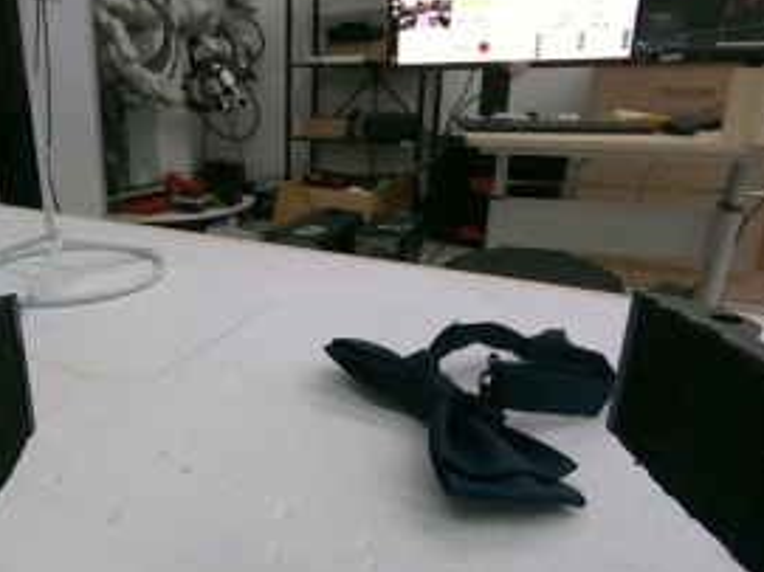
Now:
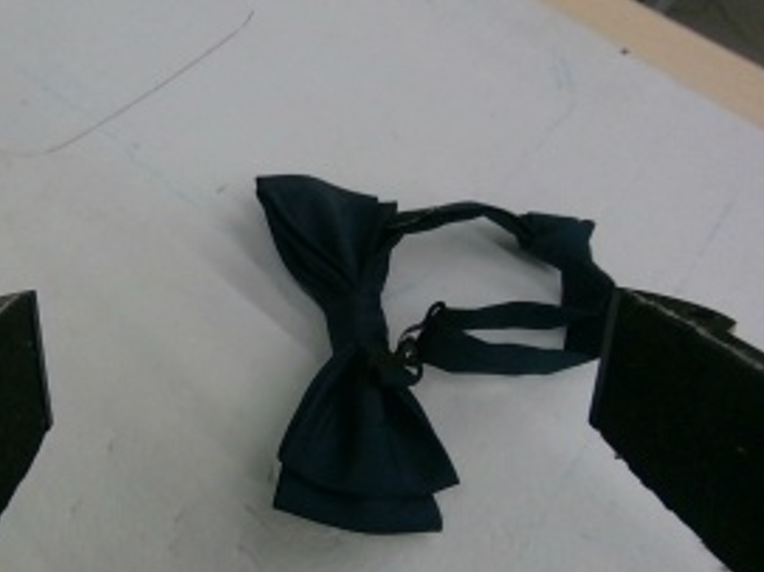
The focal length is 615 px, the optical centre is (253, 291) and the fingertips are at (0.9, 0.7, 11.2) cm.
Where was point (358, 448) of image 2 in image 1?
[489, 450]
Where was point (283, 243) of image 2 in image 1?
[359, 371]
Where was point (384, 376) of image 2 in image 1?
[481, 404]
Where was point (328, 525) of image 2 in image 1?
[497, 516]
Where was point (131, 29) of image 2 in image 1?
[188, 315]
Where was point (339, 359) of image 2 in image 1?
[442, 408]
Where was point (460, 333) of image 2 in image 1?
[519, 378]
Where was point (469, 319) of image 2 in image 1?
[520, 370]
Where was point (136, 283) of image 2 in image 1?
[258, 424]
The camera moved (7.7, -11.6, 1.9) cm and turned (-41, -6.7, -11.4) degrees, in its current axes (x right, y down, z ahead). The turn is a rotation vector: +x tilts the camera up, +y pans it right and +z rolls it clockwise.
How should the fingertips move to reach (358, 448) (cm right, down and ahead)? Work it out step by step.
In image 1: (489, 450)
Lens distortion: small
Corrected for the turn = (489, 450) rotated by (41, 6.7, 11.4) degrees = (601, 44)
Parallax in y = 44 − 448 = -404 px
Pixels from centre = 44 − 291 = -247 px
Depth = (focal length × move down − pixels from centre × move ahead) ÷ parallax = (615 × (-11.6) − (-247) × 1.9) ÷ (-404) = (-7134 − (-469.3)) ÷ (-404) = -6664.7 ÷ (-404) = 16.5 cm
Right of the camera = (x − centre x) × depth ÷ focal length = (358 − 253) × 16.5 ÷ 615 = 2.8 cm
Down from the camera = (y − centre y) × depth ÷ focal length = (448 − 291) × 16.5 ÷ 615 = 4.2 cm
From the fingertips = (right, down, depth) − fingertips = (2.8, 4.2, 16.5) − (0.9, 0.7, 11.2) = (1.9, 3.5, 5.3) cm
Would the fingertips close on that exact spot? no
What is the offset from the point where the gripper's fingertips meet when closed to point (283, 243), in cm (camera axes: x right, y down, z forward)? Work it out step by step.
In image 1: (359, 371)
Lens distortion: small
Corrected for the turn = (359, 371) rotated by (41, 6.7, 11.4) degrees = (493, -84)
Parallax in y = -84 − 243 = -327 px
Pixels from centre = -84 − 291 = -375 px
Depth = (focal length × move down − pixels from centre × move ahead) ÷ parallax = (615 × (-11.6) − (-375) × 1.9) ÷ (-327) = (-7134 − (-712.5)) ÷ (-327) = -6421.5 ÷ (-327) = 19.6 cm
Right of the camera = (x − centre x) × depth ÷ focal length = (283 − 253) × 19.6 ÷ 615 = 1.0 cm
Down from the camera = (y − centre y) × depth ÷ focal length = (243 − 291) × 19.6 ÷ 615 = -1.5 cm
From the fingertips = (right, down, depth) − fingertips = (1.0, -1.5, 19.6) − (0.9, 0.7, 11.2) = (0.1, -2.2, 8.4) cm
Would the fingertips close on that exact spot? no
